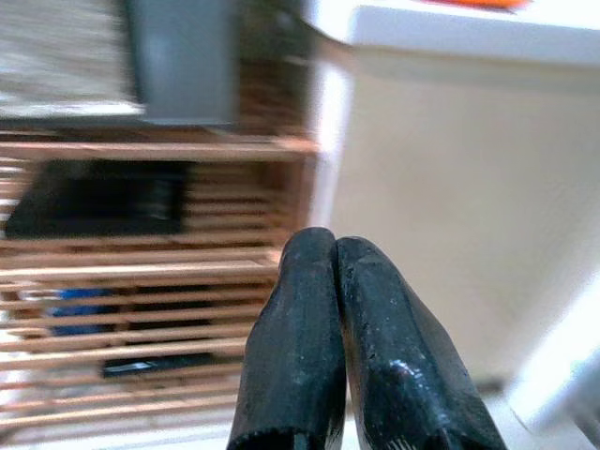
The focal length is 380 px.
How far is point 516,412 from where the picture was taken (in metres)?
0.86

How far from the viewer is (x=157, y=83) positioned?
407 millimetres

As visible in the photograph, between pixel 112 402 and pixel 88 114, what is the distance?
653 mm

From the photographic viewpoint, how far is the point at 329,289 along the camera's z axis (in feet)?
0.23

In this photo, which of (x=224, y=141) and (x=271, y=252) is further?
(x=271, y=252)

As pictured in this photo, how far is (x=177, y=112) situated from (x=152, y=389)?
2.059ft

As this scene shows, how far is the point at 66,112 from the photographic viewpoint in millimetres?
404

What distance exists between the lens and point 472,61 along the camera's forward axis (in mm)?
389

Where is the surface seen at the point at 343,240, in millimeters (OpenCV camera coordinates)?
(10, 5, 89)

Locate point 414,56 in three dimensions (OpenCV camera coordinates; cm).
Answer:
(11.5, -16.4, 37.8)

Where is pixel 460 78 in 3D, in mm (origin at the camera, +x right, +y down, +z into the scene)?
(170, -150, 399)

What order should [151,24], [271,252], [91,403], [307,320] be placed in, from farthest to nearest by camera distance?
[91,403] > [271,252] > [151,24] > [307,320]

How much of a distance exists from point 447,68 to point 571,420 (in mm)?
825

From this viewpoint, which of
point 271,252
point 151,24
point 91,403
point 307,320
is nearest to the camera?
point 307,320

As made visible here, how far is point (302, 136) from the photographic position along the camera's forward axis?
49.4cm

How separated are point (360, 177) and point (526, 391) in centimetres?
70.4

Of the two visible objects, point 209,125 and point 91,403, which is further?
point 91,403

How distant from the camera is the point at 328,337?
60mm

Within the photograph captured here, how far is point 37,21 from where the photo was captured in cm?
35.7

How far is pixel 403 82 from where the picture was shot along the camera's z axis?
1.292 ft

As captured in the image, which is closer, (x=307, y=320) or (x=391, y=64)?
(x=307, y=320)

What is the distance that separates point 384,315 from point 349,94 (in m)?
0.37

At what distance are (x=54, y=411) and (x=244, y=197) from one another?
0.59 m
